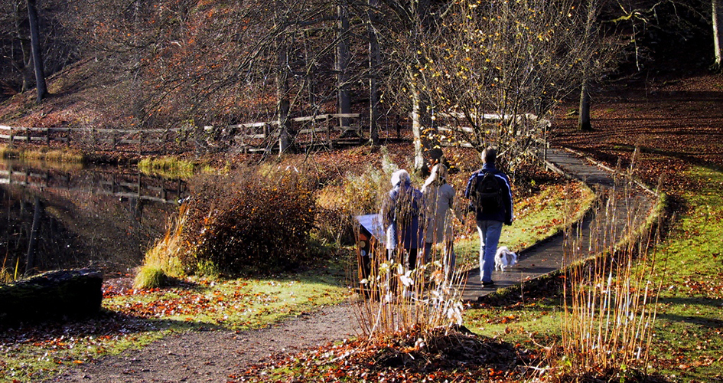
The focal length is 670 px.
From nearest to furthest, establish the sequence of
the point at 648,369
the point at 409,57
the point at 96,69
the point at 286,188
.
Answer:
1. the point at 648,369
2. the point at 286,188
3. the point at 409,57
4. the point at 96,69

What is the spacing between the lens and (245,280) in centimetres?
1116

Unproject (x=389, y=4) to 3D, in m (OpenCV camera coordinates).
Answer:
(0.67, -4.52, 16.17)

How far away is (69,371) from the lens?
255 inches

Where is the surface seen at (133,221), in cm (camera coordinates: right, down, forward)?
(-637, 84, 1861)

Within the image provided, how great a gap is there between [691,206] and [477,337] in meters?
8.82

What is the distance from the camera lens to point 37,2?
4597 cm

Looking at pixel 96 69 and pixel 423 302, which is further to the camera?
pixel 96 69

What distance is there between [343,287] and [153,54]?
8881 mm

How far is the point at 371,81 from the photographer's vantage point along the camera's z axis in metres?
19.9

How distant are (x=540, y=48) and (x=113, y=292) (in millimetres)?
9963

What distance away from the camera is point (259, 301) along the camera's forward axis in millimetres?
9617

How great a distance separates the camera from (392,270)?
7.05 meters

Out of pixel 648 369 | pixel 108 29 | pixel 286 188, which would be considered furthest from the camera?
pixel 108 29

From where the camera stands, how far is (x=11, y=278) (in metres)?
12.3

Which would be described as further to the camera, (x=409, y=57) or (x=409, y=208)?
(x=409, y=57)

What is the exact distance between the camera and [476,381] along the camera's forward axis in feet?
17.6

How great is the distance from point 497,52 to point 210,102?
20.3 ft

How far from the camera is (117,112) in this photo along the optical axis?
2705 cm

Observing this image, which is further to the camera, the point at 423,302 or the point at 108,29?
the point at 108,29

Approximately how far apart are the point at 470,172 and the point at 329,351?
1029cm

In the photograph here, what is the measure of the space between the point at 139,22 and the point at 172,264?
41.2 feet

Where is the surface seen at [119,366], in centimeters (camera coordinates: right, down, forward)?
(-242, 175, 667)
